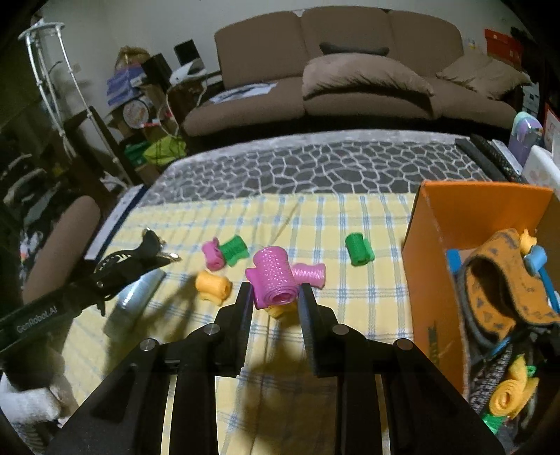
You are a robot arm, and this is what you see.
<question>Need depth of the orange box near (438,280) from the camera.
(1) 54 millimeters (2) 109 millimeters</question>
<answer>2</answer>
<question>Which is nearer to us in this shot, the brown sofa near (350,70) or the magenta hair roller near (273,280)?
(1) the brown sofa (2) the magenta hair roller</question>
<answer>2</answer>
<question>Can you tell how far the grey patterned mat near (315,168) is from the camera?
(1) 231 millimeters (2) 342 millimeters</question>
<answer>2</answer>
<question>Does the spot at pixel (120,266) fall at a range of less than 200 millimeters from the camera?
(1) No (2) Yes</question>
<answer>2</answer>
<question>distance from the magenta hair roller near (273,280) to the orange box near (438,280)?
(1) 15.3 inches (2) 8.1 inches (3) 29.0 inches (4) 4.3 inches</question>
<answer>4</answer>
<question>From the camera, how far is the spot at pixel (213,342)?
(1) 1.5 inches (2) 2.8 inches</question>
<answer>2</answer>
